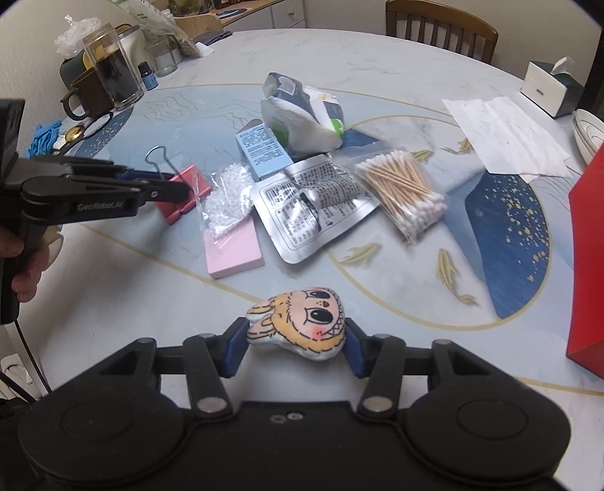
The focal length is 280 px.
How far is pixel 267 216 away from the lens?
0.660 ft

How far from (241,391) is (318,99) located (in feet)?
0.905

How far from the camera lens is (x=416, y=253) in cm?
20.1

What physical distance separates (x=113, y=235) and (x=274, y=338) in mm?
223

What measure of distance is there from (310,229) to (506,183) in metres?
0.220

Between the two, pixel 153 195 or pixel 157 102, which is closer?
pixel 153 195

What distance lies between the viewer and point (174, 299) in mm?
206

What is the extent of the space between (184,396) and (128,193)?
0.142 metres

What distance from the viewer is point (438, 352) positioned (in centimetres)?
7.9

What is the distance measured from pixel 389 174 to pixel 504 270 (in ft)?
0.410

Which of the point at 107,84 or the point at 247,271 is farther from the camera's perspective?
the point at 107,84

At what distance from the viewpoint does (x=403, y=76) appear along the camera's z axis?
0.337 meters

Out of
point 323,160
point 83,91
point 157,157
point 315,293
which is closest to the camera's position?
point 315,293

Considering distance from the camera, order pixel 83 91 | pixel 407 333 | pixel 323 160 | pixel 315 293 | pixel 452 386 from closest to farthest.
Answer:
pixel 452 386 < pixel 315 293 < pixel 407 333 < pixel 323 160 < pixel 83 91

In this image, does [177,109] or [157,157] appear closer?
[157,157]

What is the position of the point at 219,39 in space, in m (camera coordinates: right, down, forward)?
(-0.188, -0.545, 0.523)

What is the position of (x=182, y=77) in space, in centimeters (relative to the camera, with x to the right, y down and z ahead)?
(-21.7, -34.8, 42.6)

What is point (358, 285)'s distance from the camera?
7.69 inches

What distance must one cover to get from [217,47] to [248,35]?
8.4 centimetres

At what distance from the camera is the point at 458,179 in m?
0.232

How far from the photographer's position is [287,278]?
20.4 centimetres

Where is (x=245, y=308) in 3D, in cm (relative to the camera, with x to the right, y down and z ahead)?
(-3.6, 3.5, 19.7)

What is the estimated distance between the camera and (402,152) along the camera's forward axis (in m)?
0.226
